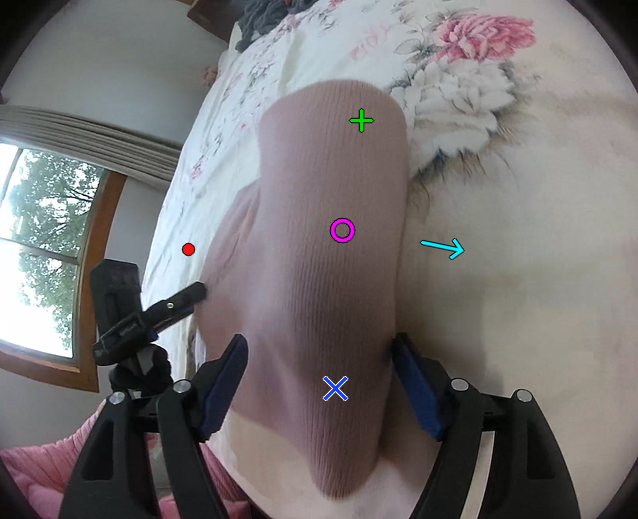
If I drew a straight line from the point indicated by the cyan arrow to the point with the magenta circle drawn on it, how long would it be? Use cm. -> Best guess: 8.3 cm.
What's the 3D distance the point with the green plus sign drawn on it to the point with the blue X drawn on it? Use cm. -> 15.2 cm
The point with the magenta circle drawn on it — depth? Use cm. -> Around 12.3 cm.
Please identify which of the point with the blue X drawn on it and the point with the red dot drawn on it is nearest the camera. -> The point with the blue X drawn on it is the nearer one.
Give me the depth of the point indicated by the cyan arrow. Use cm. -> Its depth is about 14.0 cm.
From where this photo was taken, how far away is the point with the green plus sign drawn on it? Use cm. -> About 12.4 cm from the camera.
